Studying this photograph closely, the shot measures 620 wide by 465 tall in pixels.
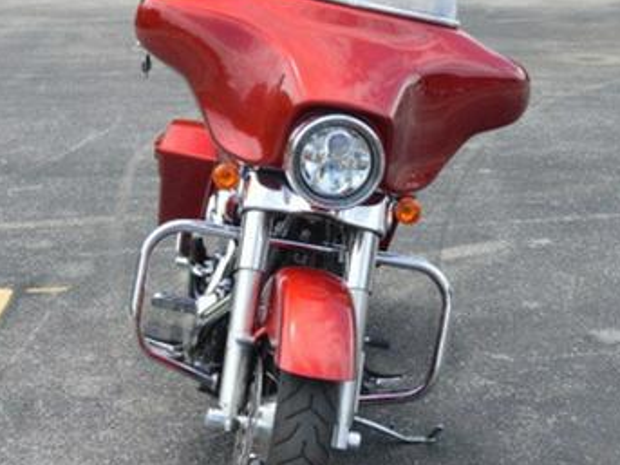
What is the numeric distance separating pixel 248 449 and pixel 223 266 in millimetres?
757

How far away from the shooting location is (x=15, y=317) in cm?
589

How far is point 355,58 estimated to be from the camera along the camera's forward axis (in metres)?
3.80

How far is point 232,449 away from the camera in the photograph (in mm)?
4520

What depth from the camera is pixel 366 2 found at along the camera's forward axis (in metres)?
4.17

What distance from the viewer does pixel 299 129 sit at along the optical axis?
365 cm

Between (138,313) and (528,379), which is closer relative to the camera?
(138,313)

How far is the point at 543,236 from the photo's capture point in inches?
283

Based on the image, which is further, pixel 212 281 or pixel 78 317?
pixel 78 317

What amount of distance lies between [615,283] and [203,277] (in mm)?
2163

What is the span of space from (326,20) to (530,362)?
1904 millimetres

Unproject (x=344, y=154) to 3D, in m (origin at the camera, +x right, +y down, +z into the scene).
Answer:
(0.09, -0.20, 3.63)

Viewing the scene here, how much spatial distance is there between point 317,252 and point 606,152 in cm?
563

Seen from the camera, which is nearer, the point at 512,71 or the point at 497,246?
the point at 512,71

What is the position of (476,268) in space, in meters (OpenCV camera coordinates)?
(0.77, 0.17, 6.59)

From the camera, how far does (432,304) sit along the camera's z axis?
613 centimetres

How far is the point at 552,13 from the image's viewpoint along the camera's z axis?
1837cm

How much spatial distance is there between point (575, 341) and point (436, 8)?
6.09 feet

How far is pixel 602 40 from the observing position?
15.4 metres

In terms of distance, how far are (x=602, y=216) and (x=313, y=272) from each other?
4.08 metres

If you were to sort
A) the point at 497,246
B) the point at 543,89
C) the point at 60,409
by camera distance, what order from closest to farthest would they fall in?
the point at 60,409 < the point at 497,246 < the point at 543,89

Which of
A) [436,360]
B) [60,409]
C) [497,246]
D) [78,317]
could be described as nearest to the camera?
[436,360]

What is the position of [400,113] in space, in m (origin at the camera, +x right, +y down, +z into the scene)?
(0.24, -0.32, 3.76)
